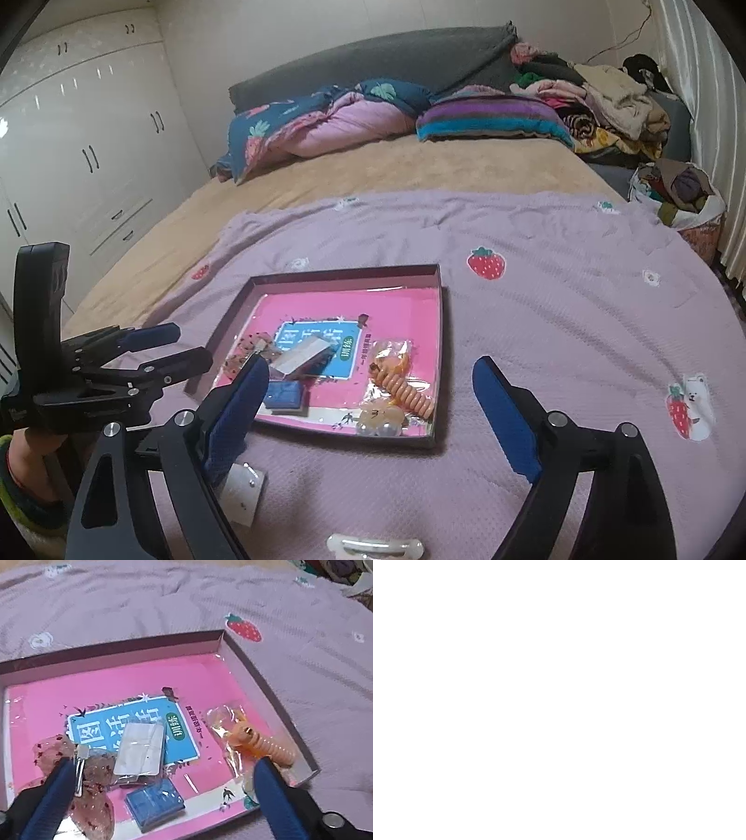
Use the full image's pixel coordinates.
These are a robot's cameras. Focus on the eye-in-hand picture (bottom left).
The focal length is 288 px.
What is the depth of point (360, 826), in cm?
23.8
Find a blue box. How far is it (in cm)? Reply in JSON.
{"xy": [155, 803], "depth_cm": 22.6}
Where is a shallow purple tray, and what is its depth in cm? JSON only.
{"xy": [257, 682], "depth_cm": 33.8}
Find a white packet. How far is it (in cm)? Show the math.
Position in the image: (140, 750)
Endpoints: (119, 746), (163, 750)
Size in the image = sqrt((163 - 119)^2 + (750 - 746)^2) = 44 px
True size: about 4.1 cm
Distance = focal length * true size / size in the image = 288 * 4.1 / 44 = 26.8 cm
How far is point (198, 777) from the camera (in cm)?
27.3
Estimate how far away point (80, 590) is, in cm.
46.4
